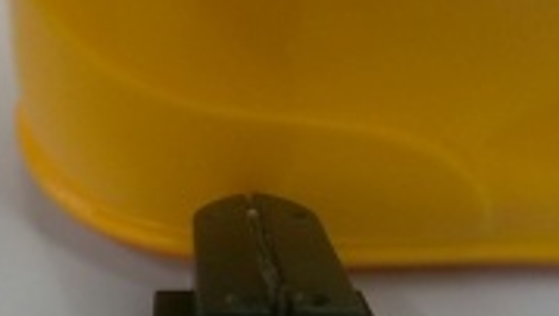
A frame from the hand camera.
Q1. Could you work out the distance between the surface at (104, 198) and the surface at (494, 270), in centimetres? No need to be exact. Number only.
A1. 7

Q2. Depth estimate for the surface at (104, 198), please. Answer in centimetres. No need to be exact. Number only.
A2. 12

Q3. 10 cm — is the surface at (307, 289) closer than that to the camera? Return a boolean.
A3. True

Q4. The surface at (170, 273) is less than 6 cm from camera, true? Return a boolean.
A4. False

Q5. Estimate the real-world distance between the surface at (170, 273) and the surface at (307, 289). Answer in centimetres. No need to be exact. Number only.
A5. 4

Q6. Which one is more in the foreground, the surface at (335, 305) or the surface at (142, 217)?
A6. surface at (335, 305)

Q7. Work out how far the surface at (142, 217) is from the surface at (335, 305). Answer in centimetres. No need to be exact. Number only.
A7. 5

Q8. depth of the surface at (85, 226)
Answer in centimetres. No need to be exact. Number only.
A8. 12

